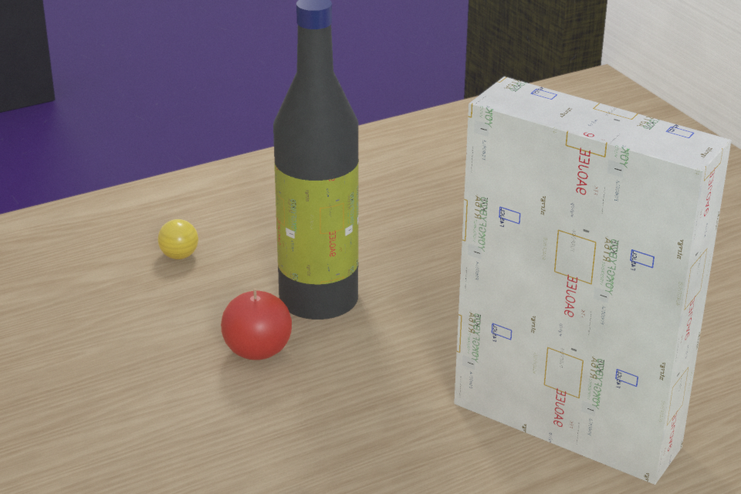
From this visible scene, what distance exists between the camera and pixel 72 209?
1515 millimetres

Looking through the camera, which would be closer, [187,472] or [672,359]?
[672,359]

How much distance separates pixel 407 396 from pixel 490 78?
5.674ft

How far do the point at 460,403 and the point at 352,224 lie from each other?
0.196 m

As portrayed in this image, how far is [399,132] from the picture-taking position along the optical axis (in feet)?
5.459

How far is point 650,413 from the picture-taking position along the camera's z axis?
1.129 meters

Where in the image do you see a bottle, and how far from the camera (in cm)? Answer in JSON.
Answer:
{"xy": [316, 178], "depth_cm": 126.8}

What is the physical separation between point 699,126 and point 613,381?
2.061ft

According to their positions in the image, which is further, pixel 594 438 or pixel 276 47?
pixel 276 47

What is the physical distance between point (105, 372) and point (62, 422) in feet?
0.243

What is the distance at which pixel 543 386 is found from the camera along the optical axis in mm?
1178

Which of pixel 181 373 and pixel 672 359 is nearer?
pixel 672 359

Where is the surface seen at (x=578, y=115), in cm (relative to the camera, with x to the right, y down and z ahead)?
(15.5, -9.8, 107.2)

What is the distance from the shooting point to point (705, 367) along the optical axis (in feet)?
4.242

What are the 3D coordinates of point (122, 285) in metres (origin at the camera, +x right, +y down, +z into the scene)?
(-0.240, 0.037, 1.396)

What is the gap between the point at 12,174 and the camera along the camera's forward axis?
9.583 ft

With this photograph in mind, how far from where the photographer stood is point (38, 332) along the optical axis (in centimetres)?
133.0

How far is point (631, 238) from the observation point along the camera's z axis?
106.2 cm
